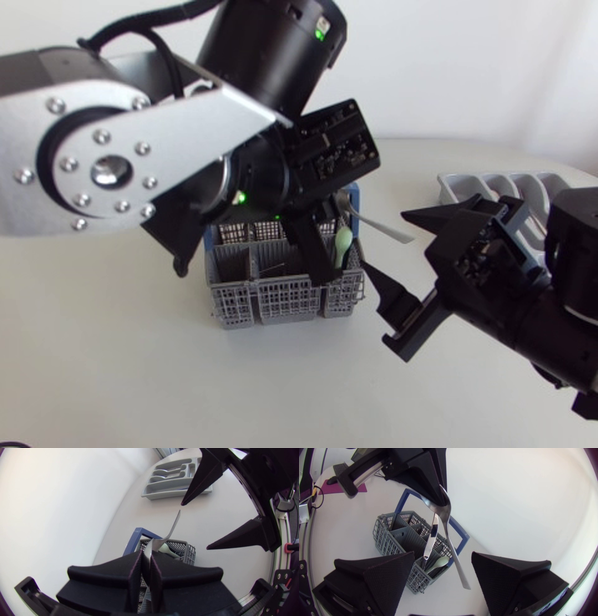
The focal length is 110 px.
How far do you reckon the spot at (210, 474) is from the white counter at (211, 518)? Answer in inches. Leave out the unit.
11.2
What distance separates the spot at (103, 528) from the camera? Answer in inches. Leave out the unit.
27.9
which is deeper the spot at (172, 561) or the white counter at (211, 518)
white counter at (211, 518)
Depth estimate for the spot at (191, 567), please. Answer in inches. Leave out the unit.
1.8
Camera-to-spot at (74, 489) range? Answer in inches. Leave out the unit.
21.0
